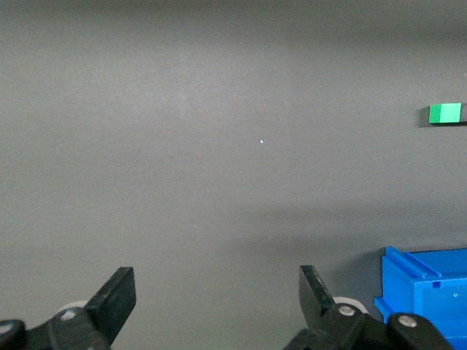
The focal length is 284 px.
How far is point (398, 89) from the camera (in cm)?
55.7
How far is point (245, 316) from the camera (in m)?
0.624
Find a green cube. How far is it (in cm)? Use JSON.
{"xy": [445, 112], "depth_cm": 53.0}
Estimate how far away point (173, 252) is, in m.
0.606
